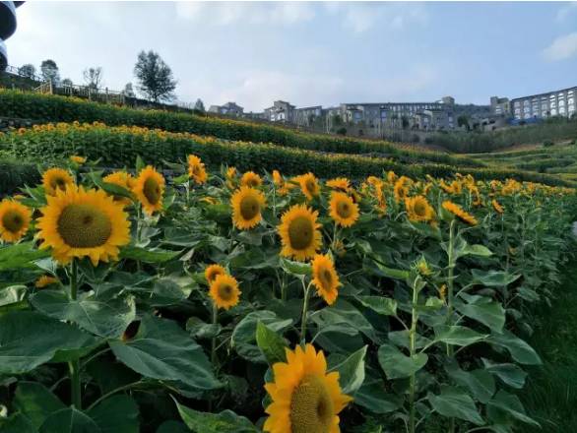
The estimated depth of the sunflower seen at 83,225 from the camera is 154 cm.
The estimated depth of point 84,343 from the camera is 152 cm.
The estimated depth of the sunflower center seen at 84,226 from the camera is 154 cm.
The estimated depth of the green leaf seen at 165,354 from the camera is 154 cm.
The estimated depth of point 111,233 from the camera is 154 cm.
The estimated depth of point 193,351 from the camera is 154 cm.
